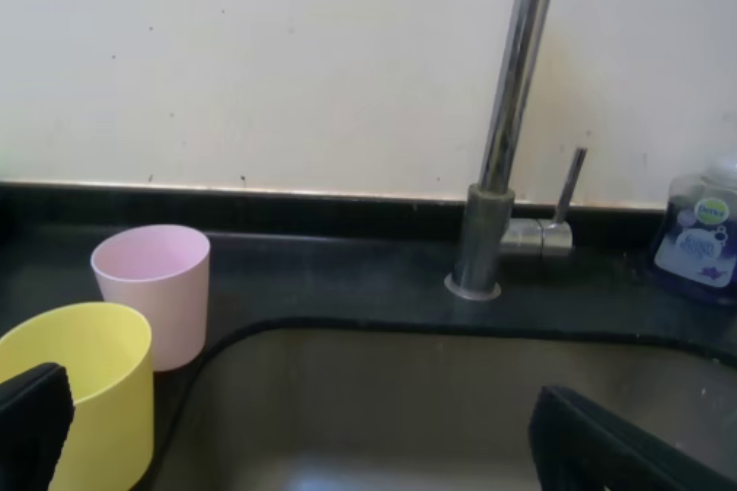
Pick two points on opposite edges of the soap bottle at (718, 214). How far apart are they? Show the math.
Real size ≈ 12.3 cm
Edge pixels: (696, 297), (734, 158)
Size in pixels = sqrt((734 - 696)^2 + (297 - 158)^2) = 144 px
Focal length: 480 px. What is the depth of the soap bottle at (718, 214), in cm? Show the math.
Depth = focal length * real size / size in pixels = 480 * 12.3 / 144 = 41.0 cm
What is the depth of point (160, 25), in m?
0.456
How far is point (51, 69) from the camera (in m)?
0.482
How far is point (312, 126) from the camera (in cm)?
48.4
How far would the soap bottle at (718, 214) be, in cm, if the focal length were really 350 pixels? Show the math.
Depth = focal length * real size / size in pixels = 350 * 12.3 / 144 = 29.9 cm
